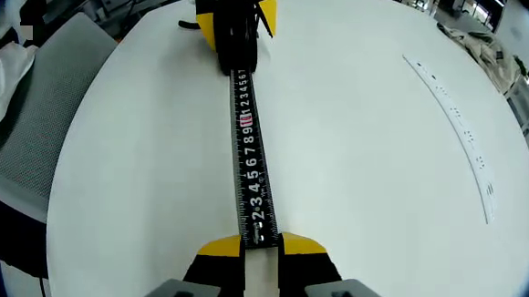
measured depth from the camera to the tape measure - 11.7 cm
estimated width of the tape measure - 2.4 cm
